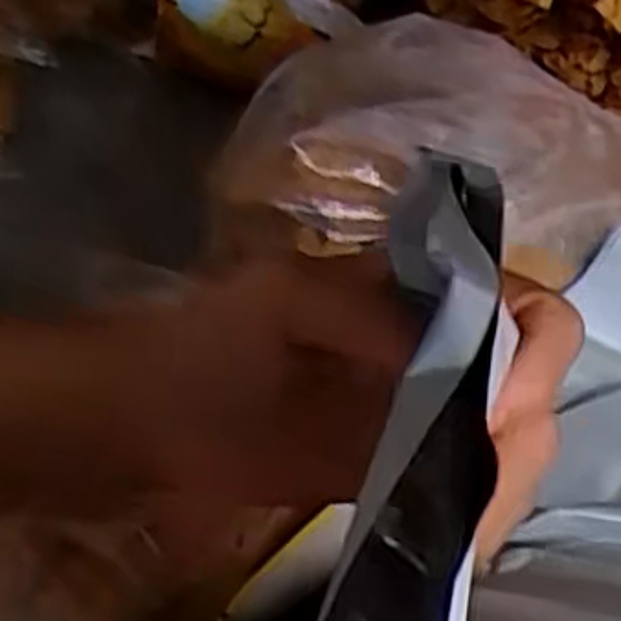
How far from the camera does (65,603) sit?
0.75 meters

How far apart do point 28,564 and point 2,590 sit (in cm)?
2.5

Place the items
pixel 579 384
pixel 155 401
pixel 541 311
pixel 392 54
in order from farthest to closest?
pixel 392 54
pixel 579 384
pixel 155 401
pixel 541 311

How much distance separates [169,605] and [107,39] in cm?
108.6

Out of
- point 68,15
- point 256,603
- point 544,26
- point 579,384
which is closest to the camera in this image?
point 256,603

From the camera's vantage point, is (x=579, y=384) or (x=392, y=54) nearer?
(x=579, y=384)

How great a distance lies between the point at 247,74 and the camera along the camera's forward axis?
149.0 centimetres

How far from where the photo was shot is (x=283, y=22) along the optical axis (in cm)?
142.5

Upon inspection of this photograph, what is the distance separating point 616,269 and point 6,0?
962mm

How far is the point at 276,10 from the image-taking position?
1.42 metres

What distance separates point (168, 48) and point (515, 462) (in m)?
1.45

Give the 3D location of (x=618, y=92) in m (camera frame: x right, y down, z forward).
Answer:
(0.388, -0.275, 1.363)

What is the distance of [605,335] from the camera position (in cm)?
103.4

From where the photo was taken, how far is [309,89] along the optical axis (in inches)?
44.22

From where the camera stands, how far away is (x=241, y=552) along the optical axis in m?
0.81

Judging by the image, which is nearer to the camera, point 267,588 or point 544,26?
point 267,588

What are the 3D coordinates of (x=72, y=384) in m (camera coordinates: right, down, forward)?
(-0.066, 0.020, 0.306)

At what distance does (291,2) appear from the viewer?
1.47 m

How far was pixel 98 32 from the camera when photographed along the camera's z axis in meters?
1.66

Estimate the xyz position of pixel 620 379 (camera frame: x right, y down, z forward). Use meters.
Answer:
(0.281, 0.062, 0.989)

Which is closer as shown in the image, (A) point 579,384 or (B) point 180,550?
(B) point 180,550

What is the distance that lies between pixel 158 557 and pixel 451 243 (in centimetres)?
60.3

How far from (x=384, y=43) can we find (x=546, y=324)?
3.214 feet
